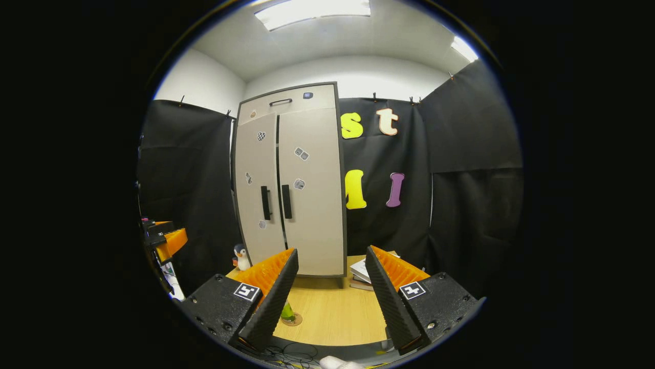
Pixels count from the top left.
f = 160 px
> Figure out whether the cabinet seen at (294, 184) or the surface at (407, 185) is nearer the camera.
the cabinet seen at (294, 184)
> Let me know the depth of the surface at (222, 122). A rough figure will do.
~76 centimetres
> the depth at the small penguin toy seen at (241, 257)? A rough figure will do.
~75 centimetres
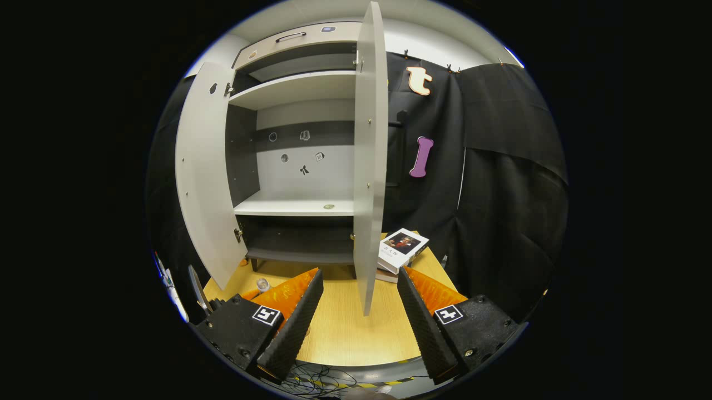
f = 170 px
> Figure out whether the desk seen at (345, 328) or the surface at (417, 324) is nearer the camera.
the surface at (417, 324)
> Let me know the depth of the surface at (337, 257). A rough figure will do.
~55 centimetres
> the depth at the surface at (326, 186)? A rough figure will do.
~66 centimetres
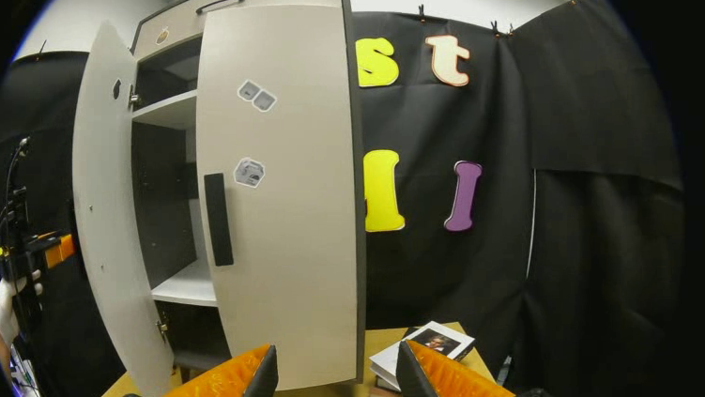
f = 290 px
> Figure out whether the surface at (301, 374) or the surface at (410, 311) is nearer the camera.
the surface at (301, 374)
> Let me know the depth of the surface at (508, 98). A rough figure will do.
~98 centimetres
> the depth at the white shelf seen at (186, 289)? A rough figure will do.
~50 centimetres
